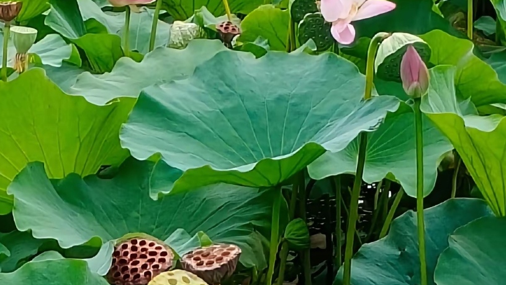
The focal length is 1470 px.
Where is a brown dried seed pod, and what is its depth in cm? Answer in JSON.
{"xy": [138, 262], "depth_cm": 190.2}
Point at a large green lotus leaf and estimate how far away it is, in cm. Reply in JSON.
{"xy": [251, 119], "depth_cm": 227.0}
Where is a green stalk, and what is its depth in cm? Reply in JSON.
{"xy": [421, 223], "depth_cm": 205.4}
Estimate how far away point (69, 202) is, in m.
2.254
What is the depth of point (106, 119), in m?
2.253
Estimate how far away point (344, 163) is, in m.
2.290
